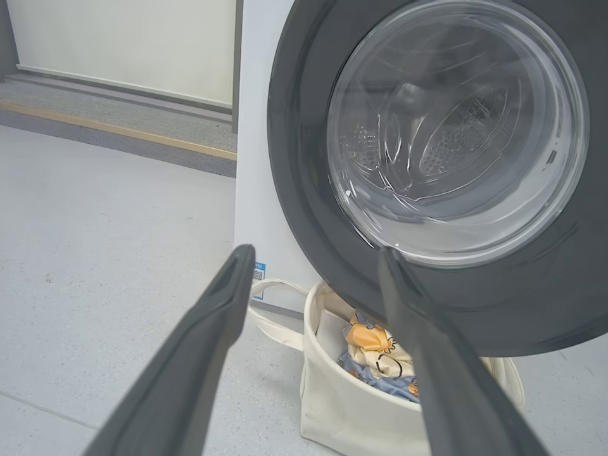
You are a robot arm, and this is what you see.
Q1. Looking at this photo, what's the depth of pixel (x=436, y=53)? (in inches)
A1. Maybe 15.6 in.

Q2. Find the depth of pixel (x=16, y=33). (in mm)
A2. Looks like 1188 mm.

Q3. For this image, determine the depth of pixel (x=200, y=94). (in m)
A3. Somewhere near 1.216 m.

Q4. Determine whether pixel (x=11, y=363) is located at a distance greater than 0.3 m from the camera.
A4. yes

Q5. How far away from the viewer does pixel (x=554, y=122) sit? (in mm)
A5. It's roughly 398 mm from the lens.

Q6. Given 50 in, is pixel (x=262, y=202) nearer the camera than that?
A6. yes

